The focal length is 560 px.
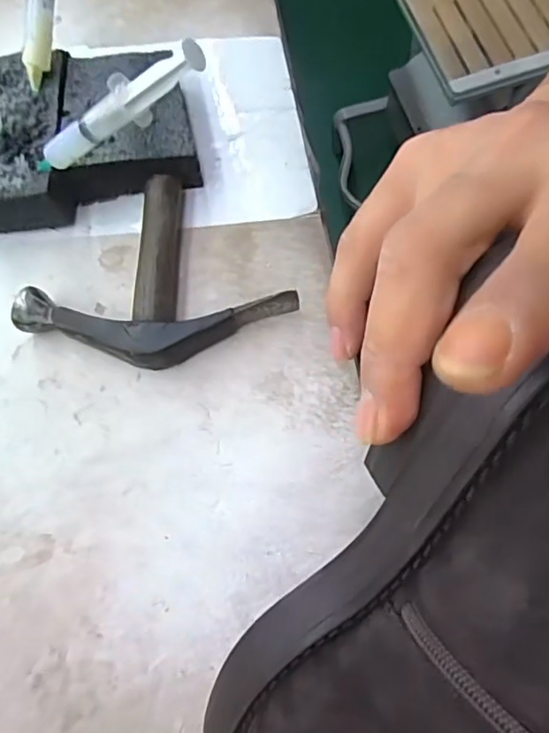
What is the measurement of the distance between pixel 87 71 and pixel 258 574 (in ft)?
1.171

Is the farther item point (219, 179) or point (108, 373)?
point (219, 179)

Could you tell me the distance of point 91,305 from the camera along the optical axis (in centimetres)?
37.9

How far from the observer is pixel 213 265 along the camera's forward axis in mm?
381

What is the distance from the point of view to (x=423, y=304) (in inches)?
5.45

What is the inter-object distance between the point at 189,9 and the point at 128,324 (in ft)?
0.962

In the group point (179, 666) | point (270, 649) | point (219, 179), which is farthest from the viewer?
point (219, 179)

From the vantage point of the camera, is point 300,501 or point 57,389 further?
point 57,389

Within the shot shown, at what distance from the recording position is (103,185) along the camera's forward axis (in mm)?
395

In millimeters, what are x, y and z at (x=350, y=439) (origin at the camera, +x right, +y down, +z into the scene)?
(48, 45, 324)

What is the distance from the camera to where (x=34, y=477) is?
13.31 inches

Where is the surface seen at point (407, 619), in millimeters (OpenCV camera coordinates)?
(40, 74, 156)

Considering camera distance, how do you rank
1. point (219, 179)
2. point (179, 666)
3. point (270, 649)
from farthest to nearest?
point (219, 179) > point (179, 666) > point (270, 649)

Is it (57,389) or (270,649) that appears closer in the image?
(270,649)

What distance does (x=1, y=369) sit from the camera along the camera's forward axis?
14.47 inches

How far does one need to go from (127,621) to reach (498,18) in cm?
90.3

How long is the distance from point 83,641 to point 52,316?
0.617ft

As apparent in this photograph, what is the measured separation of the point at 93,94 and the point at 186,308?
0.546ft

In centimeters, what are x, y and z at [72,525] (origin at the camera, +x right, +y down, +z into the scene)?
(-11.2, 9.2, 32.5)

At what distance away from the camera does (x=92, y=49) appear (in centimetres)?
45.8

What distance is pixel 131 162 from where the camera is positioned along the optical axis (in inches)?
14.97

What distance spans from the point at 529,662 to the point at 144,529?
0.791 feet

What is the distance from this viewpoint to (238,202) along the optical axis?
15.61 inches
